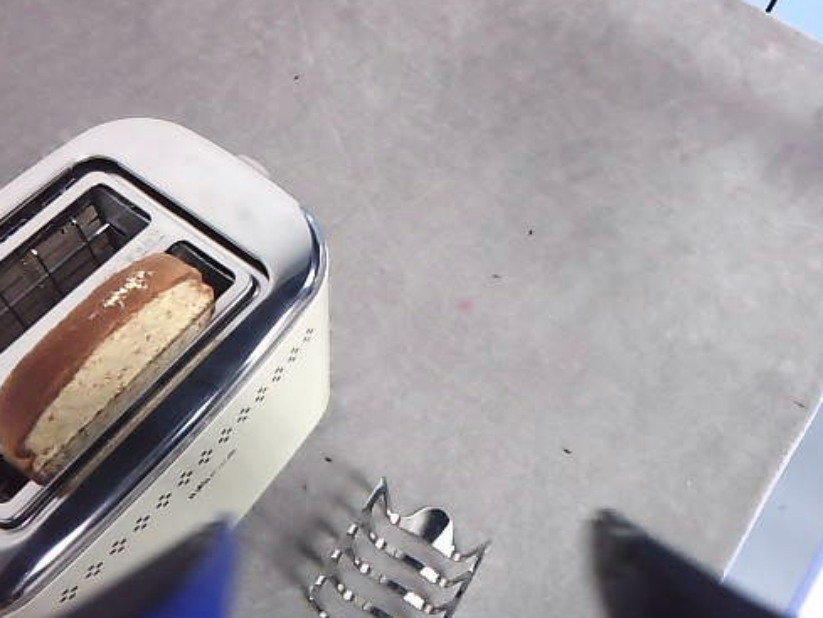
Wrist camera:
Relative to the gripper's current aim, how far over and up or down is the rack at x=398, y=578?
left: 10 mm; down: 215 mm
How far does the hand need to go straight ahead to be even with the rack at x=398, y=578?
298 mm
